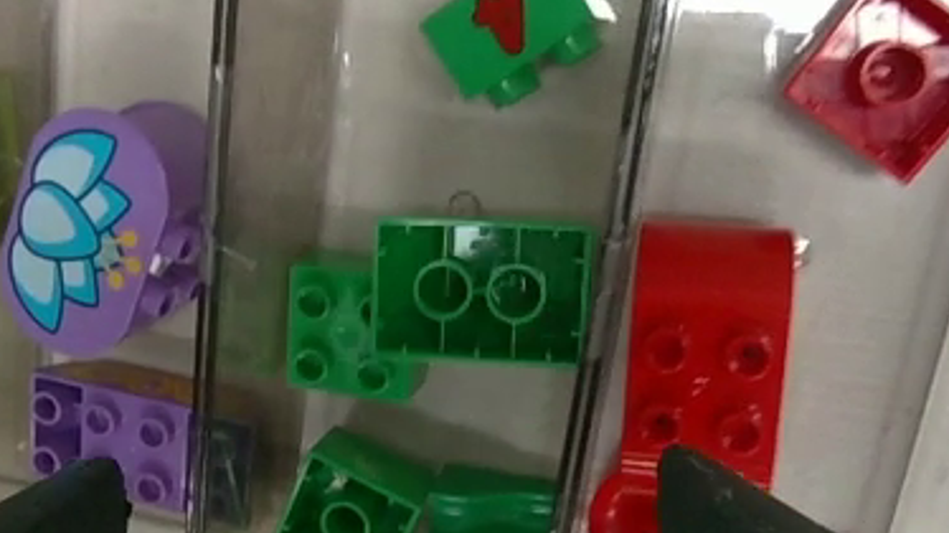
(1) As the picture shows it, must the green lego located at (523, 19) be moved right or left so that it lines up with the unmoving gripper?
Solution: left
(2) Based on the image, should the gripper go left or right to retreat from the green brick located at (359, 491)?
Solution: right
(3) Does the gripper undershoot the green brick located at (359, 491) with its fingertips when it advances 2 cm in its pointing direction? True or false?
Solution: true
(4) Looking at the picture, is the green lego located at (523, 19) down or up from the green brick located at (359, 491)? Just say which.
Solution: up
